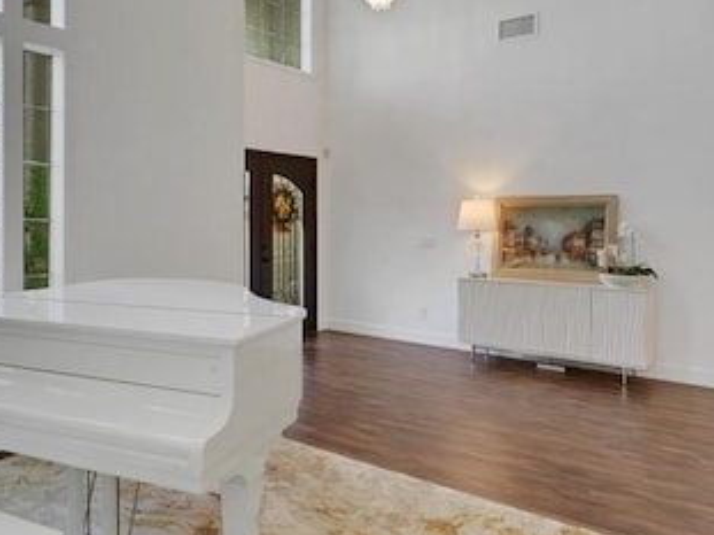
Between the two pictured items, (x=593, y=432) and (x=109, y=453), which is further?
(x=593, y=432)

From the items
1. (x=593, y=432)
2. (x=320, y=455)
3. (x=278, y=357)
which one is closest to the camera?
(x=278, y=357)

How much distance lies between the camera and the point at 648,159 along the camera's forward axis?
5.42 metres

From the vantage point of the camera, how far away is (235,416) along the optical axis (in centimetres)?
172

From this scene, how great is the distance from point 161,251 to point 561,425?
2868 mm

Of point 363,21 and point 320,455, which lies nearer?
point 320,455

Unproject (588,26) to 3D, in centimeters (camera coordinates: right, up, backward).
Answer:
(197, 211, -558)

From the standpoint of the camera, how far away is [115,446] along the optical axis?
1675mm

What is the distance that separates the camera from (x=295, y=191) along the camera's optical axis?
7044mm

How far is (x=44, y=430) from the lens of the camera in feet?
5.73

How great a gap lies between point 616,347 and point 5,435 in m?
4.68

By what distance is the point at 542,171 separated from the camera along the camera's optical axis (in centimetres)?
591

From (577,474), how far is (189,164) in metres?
3.08

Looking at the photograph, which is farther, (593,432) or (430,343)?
(430,343)

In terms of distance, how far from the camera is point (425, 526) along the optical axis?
277cm

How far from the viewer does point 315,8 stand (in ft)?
23.1

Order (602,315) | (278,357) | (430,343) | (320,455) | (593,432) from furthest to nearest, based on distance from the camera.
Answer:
(430,343), (602,315), (593,432), (320,455), (278,357)

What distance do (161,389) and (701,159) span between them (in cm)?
487

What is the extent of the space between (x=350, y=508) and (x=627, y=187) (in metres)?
3.91

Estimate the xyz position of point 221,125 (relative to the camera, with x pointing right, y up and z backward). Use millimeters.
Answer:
(-1051, 1090, -4589)

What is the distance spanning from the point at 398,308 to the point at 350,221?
1.13m

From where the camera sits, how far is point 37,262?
349 centimetres

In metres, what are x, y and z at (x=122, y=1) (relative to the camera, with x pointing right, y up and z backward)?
(-1.53, 1.74, -3.79)
